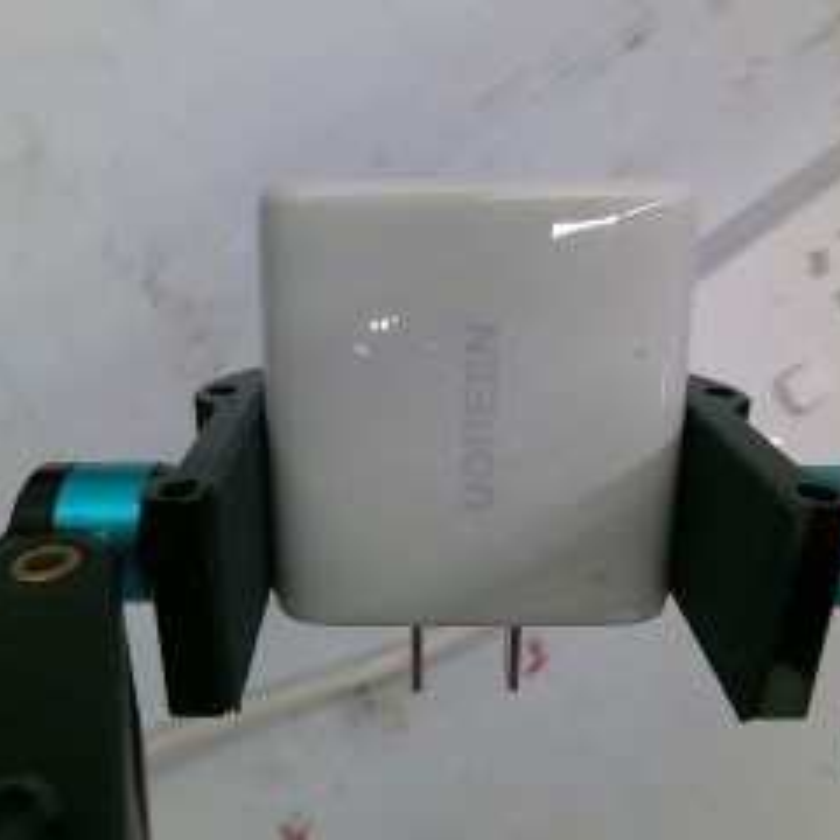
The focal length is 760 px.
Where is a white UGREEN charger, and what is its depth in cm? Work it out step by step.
Position in the image: (474, 306)
Edges: (477, 183), (477, 624)
Span in pixels = 624 - 183 = 441 px
Real span ~ 5.3 cm
Depth = focal length * real span / span in pixels = 760 * 5.3 / 441 = 9.1 cm
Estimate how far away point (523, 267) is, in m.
0.083
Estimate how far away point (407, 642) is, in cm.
24.3
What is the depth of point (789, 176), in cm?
26.2
